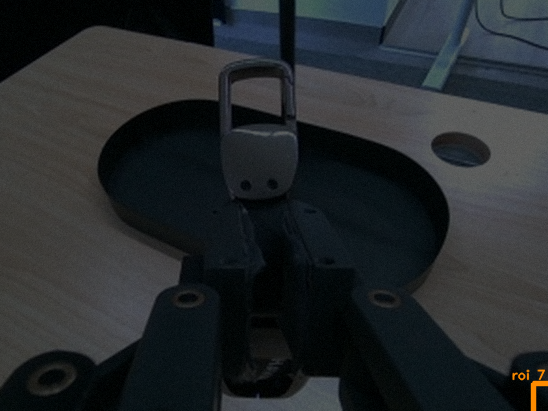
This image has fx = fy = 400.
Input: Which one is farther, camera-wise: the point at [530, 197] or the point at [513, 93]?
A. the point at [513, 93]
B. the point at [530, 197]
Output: A
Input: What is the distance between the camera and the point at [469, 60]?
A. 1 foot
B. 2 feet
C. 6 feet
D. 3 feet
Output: C
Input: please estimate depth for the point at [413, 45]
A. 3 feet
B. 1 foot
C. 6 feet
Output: C
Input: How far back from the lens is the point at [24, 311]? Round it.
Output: 1 foot.
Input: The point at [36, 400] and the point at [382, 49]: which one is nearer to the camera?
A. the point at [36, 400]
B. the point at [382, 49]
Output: A
